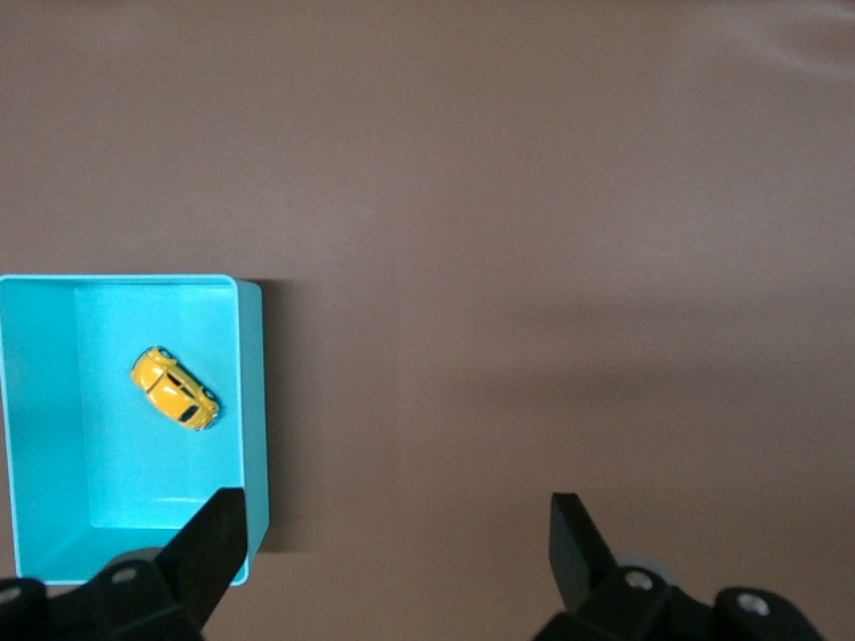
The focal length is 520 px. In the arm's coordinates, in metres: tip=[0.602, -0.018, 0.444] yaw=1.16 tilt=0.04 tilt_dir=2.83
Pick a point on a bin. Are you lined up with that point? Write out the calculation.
Bin: at (254, 399)
Spot straight below the gripper: (425, 359)
Error right in the image ≈ -0.188 m
Error up in the image ≈ -0.036 m
Image right, in the arm's axes = (cos(yaw), sin(yaw)) = (cos(1.16), sin(1.16)) = (0.399, 0.917)
Image up, in the arm's axes = (-sin(yaw), cos(yaw)) = (-0.917, 0.399)
Move = error right × image right + error up × image up = -0.188 × (0.399, 0.917) + (-0.036) × (-0.917, 0.399) = (-0.042, -0.187) m
Target = tip + move = (0.602, -0.018) + (-0.042, -0.187) = (0.560, -0.205) m
Length of the move = √((-0.042)² + (-0.187)²) = 0.192 m
Lined up (within 0.02 m)? 0.192 ≥ 0.02, so no
